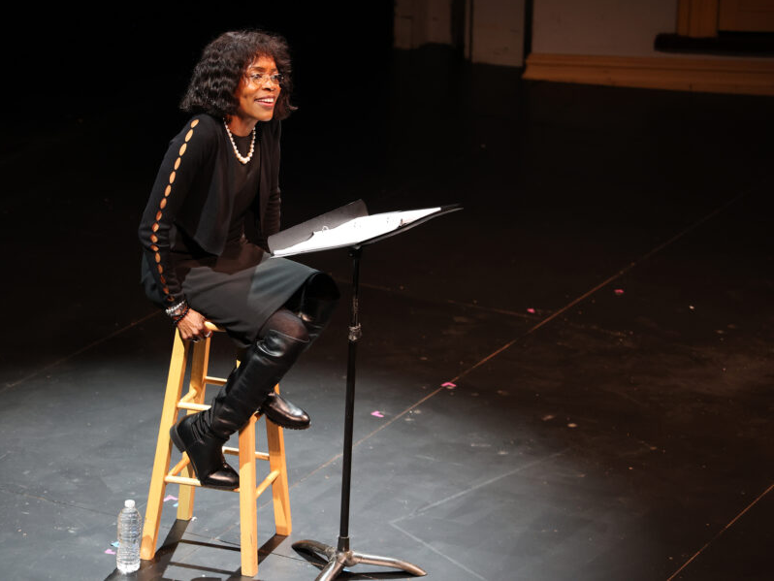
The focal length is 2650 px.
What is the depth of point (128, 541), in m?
7.211
